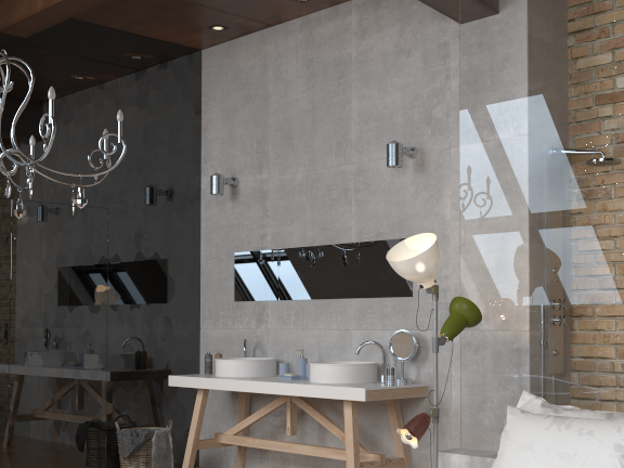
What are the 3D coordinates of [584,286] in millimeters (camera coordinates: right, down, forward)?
(1282, 246, 4454)

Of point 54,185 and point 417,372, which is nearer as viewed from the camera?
point 417,372

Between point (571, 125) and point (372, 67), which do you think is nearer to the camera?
point (571, 125)

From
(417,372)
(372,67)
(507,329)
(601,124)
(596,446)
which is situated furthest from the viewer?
(372,67)

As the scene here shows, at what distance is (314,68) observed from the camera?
6922mm

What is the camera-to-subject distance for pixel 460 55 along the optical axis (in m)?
5.11

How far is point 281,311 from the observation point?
23.0 ft

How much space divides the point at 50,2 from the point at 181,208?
202cm

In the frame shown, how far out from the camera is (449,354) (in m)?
5.83

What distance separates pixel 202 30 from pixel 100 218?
1617 mm

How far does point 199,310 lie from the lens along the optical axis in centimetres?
776

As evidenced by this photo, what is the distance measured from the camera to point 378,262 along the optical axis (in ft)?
20.7

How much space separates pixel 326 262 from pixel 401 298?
74cm

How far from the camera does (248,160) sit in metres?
7.42

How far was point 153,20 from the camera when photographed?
7204mm

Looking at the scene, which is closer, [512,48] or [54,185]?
[512,48]

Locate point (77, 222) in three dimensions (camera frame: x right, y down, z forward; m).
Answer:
(-1.70, -0.08, 7.09)

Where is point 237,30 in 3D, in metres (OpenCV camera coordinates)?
(-0.56, -1.54, 7.44)

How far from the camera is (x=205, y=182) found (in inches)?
308

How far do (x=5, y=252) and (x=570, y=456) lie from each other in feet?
14.3

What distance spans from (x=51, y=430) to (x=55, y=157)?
1940 millimetres

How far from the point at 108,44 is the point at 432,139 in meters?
2.76

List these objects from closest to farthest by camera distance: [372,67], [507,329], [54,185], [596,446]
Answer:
[596,446] < [507,329] < [372,67] < [54,185]
